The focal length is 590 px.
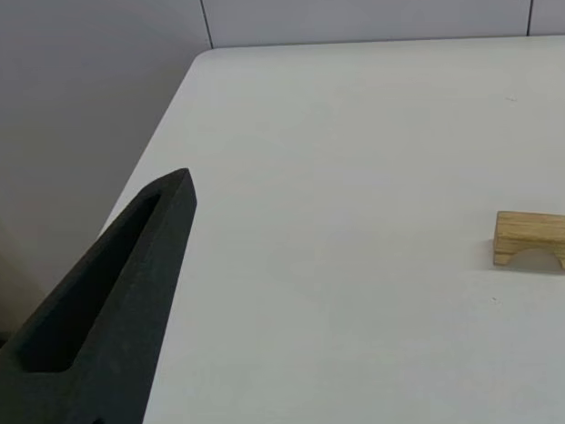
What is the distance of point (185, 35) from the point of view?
0.768 metres

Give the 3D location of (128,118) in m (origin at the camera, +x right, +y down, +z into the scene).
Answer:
(-0.210, -0.131, 0.872)

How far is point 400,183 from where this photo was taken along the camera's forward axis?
503mm

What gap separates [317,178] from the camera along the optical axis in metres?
0.527

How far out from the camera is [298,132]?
1.922 ft

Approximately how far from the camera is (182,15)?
0.749m

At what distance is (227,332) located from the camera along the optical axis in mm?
411

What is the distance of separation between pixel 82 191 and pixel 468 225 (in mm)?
702

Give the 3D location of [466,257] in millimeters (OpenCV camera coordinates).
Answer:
(139, 34, 427)

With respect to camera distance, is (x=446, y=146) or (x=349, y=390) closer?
(x=349, y=390)

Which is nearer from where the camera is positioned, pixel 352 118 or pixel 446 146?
pixel 446 146

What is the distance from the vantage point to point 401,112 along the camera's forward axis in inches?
23.20

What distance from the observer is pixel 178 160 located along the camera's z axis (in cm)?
57.8

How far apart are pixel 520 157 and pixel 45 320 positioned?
1.606 ft

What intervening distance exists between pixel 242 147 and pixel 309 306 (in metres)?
0.214

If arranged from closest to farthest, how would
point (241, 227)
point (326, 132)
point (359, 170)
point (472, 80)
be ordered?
point (241, 227) < point (359, 170) < point (326, 132) < point (472, 80)

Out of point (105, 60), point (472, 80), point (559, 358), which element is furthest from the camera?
point (105, 60)

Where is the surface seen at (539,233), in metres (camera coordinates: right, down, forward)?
(0.181, 0.015, 0.391)

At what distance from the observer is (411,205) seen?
48.0 centimetres

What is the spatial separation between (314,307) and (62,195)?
695mm

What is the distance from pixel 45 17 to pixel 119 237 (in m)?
0.774

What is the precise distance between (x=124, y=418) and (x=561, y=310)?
360 mm
